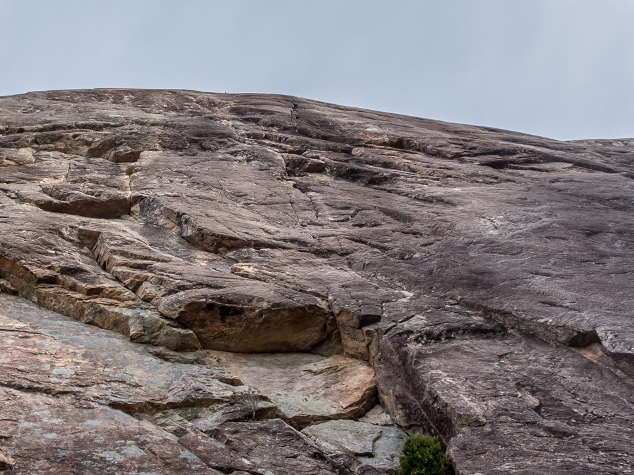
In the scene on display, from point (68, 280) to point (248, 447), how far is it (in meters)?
3.12

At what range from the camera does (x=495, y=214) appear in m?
10.6

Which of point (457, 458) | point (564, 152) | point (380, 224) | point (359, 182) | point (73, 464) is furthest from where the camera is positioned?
point (564, 152)

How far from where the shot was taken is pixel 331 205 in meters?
10.6

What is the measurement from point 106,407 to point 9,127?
8.21 m

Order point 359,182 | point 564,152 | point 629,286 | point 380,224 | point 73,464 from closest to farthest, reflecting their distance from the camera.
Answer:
point 73,464 → point 629,286 → point 380,224 → point 359,182 → point 564,152

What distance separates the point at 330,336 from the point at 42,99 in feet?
32.1

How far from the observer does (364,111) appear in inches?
651

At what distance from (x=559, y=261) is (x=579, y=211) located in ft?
6.97

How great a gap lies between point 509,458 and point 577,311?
108 inches

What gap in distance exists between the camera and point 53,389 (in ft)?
17.9

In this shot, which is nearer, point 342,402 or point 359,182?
point 342,402

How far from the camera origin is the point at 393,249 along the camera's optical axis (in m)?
9.24

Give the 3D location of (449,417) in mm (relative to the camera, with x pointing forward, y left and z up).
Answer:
(5964, -1135, -1604)

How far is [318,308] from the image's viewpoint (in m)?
7.61

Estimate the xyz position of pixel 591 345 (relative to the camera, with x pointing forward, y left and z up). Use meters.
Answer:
(7.29, -2.77, -1.14)

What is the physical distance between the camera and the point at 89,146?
1139 centimetres

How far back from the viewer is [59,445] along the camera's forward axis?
477cm

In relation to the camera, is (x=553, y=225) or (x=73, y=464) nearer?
(x=73, y=464)

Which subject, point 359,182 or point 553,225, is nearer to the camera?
point 553,225

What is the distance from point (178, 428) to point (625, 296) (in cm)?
546

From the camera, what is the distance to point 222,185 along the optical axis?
10522 millimetres

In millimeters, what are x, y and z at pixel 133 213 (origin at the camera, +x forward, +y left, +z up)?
(9479, 2808, 372)
